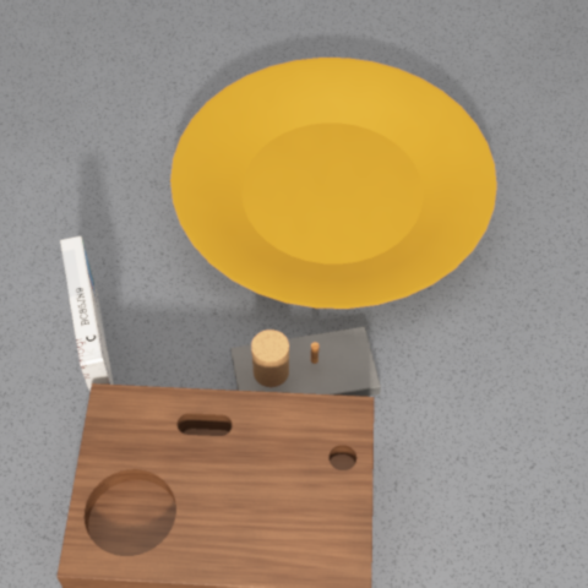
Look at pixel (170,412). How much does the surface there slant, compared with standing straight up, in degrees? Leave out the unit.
90
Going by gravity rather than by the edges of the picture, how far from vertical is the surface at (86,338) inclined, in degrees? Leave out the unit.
90
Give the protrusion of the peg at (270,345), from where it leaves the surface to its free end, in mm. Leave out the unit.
28
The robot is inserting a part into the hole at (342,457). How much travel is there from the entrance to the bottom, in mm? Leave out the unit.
11
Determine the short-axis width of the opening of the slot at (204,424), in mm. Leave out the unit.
12
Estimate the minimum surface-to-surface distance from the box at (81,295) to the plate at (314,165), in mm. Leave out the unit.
60
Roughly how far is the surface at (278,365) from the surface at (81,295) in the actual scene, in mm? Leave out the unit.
111
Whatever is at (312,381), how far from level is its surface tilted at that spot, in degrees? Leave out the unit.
0
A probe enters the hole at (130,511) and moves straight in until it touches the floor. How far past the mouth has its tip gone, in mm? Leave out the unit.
13
